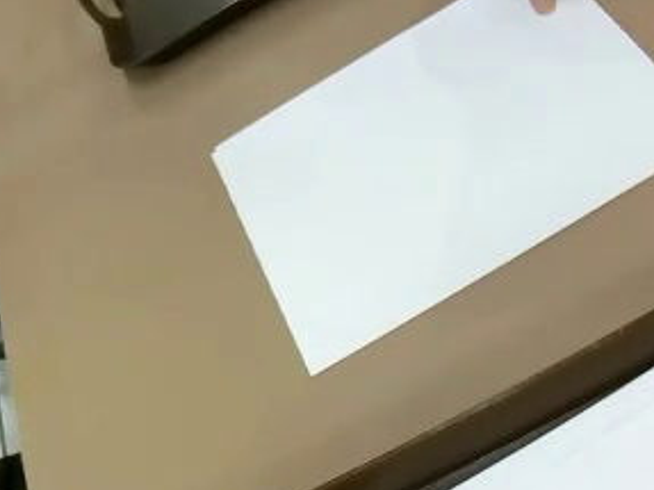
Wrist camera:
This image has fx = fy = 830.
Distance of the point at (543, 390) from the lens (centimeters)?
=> 42.2
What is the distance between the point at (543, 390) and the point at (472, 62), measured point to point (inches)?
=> 10.0
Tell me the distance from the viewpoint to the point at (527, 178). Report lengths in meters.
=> 0.511
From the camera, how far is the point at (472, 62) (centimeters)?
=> 57.1
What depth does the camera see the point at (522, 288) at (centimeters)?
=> 47.8
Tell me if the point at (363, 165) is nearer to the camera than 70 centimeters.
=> yes
